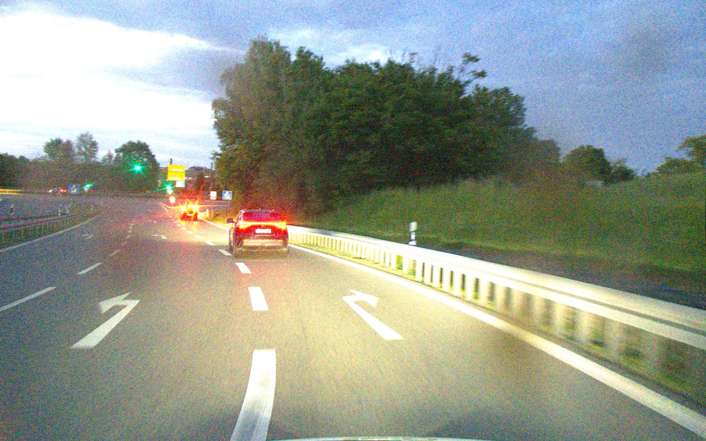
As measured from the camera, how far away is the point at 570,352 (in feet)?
21.9

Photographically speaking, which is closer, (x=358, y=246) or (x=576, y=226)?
(x=576, y=226)

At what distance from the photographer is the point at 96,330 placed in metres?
7.98

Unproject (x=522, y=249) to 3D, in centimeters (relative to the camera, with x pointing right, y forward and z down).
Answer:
(335, 1214, 63)

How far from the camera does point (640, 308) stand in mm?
5871

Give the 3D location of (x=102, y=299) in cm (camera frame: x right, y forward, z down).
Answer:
(-461, 1069, 142)

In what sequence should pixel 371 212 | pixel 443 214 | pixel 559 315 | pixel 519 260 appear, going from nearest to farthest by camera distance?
pixel 559 315, pixel 519 260, pixel 443 214, pixel 371 212

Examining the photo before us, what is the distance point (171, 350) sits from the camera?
267 inches

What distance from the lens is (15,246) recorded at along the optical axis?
2466 cm

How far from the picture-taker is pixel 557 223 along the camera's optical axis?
12.2 m

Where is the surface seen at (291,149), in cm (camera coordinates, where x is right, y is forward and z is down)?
(-443, 3916, -423)

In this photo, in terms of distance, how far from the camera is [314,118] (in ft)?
117

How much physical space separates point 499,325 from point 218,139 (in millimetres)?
62925

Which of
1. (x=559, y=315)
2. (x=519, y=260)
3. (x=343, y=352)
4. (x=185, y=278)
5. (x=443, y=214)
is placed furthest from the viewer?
(x=443, y=214)

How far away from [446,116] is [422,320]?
83.8ft

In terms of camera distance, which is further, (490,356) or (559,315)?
(559,315)

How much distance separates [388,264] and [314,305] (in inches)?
291

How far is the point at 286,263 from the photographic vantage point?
18438mm

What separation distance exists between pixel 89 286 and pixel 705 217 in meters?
11.9

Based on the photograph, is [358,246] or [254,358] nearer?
[254,358]

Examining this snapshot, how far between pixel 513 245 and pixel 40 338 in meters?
8.94

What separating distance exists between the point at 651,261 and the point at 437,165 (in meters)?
28.4

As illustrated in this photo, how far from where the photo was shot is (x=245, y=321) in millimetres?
8623
